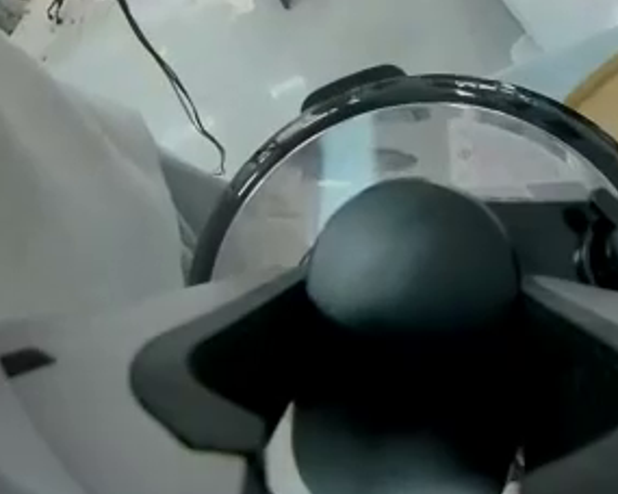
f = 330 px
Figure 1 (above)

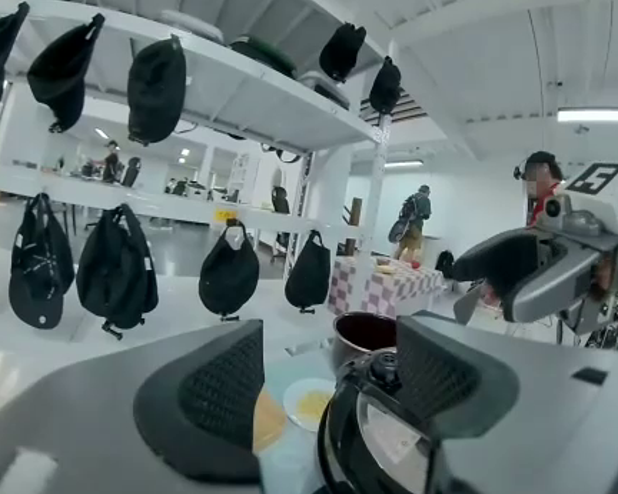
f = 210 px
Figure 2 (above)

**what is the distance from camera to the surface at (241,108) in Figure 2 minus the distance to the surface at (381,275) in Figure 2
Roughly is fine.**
Roughly -50 centimetres.

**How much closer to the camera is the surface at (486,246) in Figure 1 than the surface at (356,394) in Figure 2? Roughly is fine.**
10 centimetres.

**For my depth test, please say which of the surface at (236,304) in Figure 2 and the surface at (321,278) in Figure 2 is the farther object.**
The surface at (321,278) in Figure 2.

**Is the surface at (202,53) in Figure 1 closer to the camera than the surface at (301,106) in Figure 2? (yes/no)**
No.

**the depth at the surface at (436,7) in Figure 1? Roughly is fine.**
Roughly 102 centimetres.

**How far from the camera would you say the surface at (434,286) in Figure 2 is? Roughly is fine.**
Roughly 158 centimetres.

